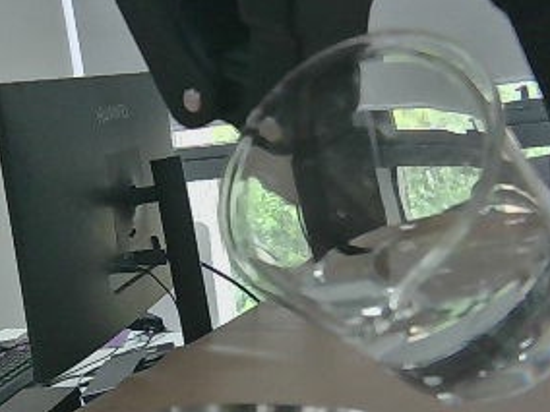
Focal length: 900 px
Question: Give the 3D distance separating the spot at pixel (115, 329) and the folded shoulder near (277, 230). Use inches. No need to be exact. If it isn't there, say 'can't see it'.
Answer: can't see it

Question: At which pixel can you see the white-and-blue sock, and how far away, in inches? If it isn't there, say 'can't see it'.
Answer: can't see it

